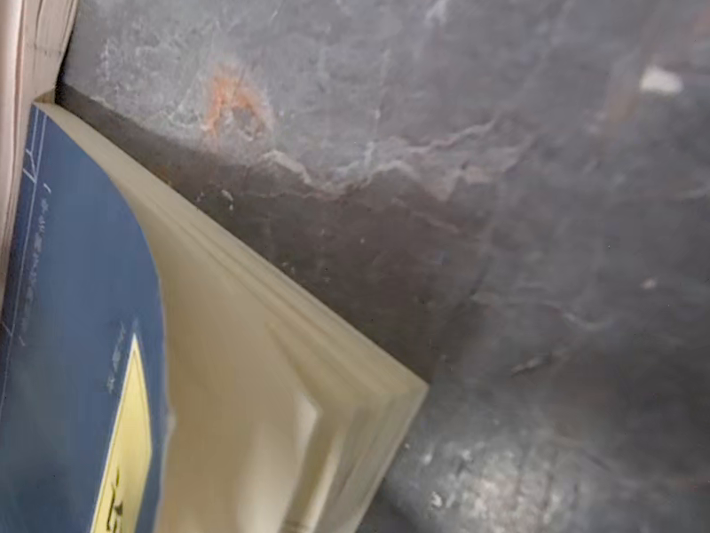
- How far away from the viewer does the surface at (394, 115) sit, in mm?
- Looks like 101 mm.
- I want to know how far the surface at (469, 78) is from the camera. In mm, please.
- 94 mm.
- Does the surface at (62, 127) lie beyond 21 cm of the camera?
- no
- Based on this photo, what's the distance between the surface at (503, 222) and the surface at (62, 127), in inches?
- It comes to 4.4 in.
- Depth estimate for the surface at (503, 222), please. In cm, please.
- I'd estimate 9.2 cm.
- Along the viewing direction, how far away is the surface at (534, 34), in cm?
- It's 8.9 cm away.
